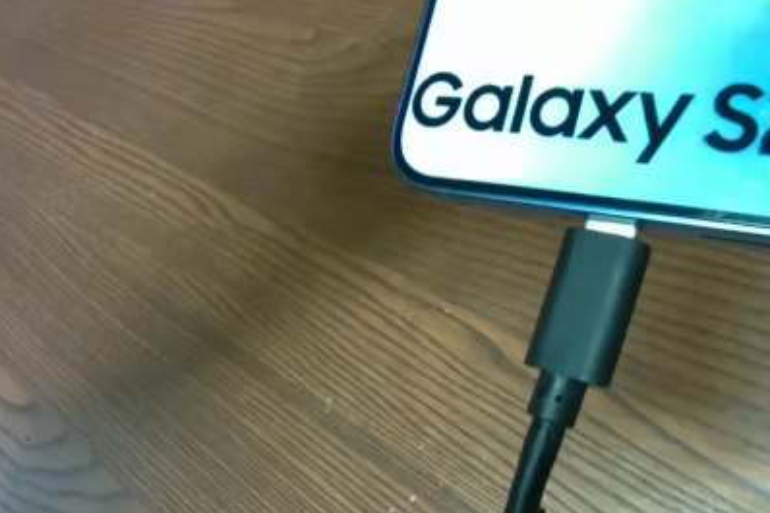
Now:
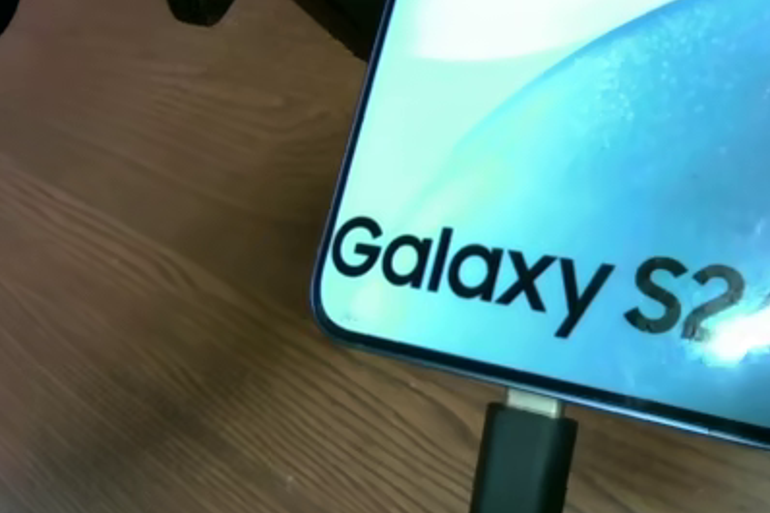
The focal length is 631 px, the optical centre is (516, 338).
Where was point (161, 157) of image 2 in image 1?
[194, 92]
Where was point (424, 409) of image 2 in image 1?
[458, 334]
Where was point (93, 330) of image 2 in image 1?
[134, 261]
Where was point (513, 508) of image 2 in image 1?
moved
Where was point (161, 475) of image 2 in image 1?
[205, 397]
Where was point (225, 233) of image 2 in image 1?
[259, 166]
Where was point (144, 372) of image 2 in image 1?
[184, 301]
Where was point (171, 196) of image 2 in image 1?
[205, 130]
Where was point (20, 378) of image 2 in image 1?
[66, 307]
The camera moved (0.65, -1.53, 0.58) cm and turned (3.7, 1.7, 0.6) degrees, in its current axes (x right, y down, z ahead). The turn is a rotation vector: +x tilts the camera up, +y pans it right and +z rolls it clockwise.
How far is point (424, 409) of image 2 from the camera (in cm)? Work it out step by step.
In image 1: (458, 334)
Lens distortion: small
Without the rotation = (458, 334) rotated by (-3.7, -1.7, -0.6) degrees = (439, 376)
Disparity in y = 376 − 409 = -33 px
Pixels from centre = 376 − 338 = 38 px
Depth = (focal length × move down − pixels from centre × move ahead) ÷ disparity = (631 × (-1.53) − 38 × 0.58) ÷ (-33) = (-965.43 − 22.04) ÷ (-33) = -987.47 ÷ (-33) = 29.9 cm
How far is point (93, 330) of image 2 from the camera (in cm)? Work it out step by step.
In image 1: (134, 261)
Lens distortion: small
Without the rotation = (134, 261) rotated by (-3.7, -1.7, -0.6) degrees = (110, 305)
Disparity in y = 305 − 330 = -25 px
Pixels from centre = 305 − 338 = -33 px
Depth = (focal length × move down − pixels from centre × move ahead) ÷ disparity = (631 × (-1.53) − (-33) × 0.58) ÷ (-25) = (-965.43 − (-19.14)) ÷ (-25) = -946.29 ÷ (-25) = 37.9 cm
